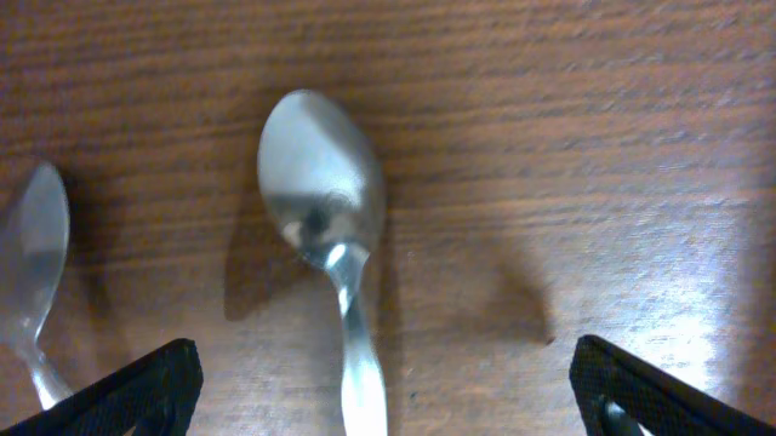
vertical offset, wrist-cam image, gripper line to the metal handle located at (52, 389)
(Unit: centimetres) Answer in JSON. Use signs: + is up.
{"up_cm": -2}
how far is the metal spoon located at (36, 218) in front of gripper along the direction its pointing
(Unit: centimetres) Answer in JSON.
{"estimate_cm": 2}
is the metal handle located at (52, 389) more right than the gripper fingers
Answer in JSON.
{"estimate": false}
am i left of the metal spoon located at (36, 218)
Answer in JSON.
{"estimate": false}
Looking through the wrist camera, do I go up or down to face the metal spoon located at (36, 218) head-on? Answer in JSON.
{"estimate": "up"}
